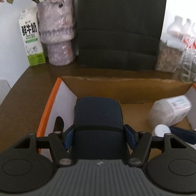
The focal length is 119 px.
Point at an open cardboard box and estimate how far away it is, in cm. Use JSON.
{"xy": [125, 85], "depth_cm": 24.7}
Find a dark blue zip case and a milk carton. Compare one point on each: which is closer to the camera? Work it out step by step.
Dark blue zip case: pixel (98, 115), depth ≈ 14.3 cm
Milk carton: pixel (31, 41), depth ≈ 34.6 cm
Comparison: 14.3 < 34.6
Closer: dark blue zip case
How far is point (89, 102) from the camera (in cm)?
16.2
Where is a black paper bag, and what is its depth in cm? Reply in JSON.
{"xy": [120, 30], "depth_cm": 30.6}
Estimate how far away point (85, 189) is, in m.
0.039
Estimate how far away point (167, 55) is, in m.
0.341
